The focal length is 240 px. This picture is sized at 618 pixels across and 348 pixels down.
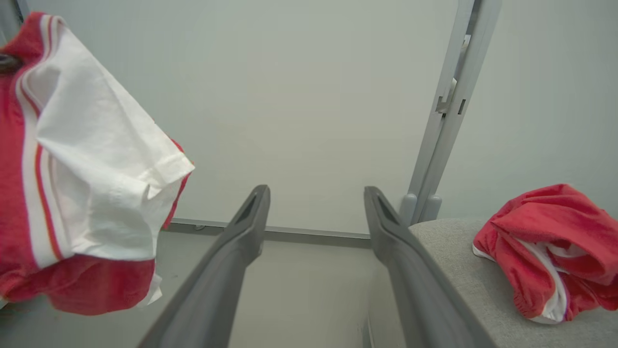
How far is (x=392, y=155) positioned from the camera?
0.571 m

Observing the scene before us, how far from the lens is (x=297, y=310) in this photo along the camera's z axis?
54.4cm

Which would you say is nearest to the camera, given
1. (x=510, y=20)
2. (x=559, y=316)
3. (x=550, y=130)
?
(x=559, y=316)

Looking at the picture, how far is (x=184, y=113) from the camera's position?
54.9 cm

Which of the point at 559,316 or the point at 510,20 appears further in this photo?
the point at 510,20

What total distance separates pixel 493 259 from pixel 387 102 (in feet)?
1.172

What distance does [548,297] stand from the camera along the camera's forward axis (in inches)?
7.70

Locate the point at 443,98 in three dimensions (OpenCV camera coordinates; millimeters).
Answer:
(294, -162, 510)

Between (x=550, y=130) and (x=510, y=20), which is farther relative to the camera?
(x=550, y=130)

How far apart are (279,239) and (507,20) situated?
2.473 feet

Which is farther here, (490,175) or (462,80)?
(490,175)

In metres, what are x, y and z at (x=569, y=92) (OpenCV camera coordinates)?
(0.558, -0.174, 0.473)

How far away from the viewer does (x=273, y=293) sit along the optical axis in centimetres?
57.9

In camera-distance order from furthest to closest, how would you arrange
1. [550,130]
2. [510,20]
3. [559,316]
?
[550,130]
[510,20]
[559,316]

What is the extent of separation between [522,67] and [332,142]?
41.9 cm

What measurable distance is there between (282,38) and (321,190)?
36.2 centimetres

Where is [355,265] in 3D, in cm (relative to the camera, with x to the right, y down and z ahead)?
(13.1, 26.0, 66.1)

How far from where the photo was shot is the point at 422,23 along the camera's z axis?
0.446 metres

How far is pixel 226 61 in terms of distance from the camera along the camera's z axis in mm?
493

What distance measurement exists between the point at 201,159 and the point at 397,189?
0.510 metres

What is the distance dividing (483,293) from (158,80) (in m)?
0.680

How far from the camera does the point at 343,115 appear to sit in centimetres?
53.5

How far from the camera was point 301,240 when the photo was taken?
73.6 centimetres
